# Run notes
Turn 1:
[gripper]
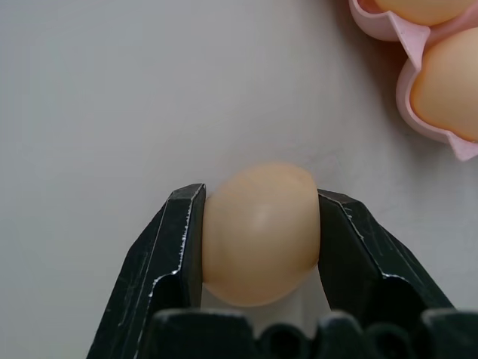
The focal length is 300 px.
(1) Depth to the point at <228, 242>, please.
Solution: 8 centimetres
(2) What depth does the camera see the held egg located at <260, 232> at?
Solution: 8 centimetres
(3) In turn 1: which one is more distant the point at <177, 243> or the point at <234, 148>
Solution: the point at <234, 148>
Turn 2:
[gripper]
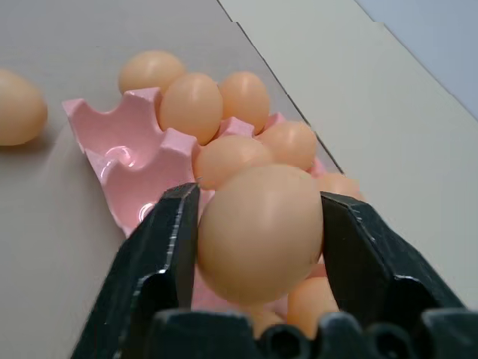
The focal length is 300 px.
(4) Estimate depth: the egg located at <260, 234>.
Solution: 8 centimetres
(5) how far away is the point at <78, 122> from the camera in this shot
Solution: 16 centimetres
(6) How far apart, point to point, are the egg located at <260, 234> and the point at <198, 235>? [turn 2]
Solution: 2 centimetres
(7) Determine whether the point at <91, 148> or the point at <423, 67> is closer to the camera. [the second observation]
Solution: the point at <91, 148>
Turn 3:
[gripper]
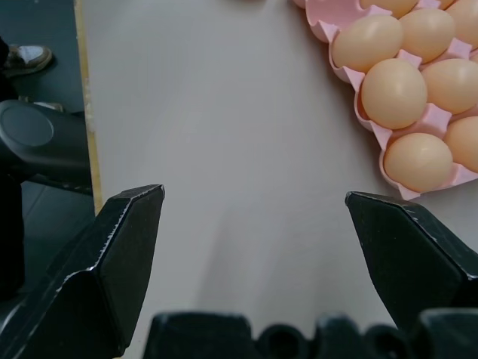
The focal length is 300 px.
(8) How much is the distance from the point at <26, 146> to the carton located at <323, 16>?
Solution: 36 centimetres
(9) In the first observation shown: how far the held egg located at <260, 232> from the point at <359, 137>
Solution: 7 centimetres
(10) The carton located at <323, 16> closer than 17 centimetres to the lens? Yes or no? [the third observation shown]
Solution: no
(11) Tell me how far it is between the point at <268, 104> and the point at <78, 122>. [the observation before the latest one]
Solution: 13 centimetres
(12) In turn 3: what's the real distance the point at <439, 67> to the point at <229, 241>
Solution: 19 centimetres
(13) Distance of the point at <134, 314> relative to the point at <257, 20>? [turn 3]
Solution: 27 centimetres
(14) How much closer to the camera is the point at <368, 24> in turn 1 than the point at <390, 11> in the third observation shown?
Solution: 12 centimetres
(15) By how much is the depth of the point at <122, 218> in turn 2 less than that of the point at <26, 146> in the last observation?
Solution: 21 centimetres
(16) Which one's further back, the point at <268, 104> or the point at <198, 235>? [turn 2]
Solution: the point at <268, 104>
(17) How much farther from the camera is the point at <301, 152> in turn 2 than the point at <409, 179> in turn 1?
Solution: 7 centimetres
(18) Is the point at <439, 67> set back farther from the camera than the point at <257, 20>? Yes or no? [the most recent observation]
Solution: no
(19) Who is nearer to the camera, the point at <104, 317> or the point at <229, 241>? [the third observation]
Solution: the point at <104, 317>
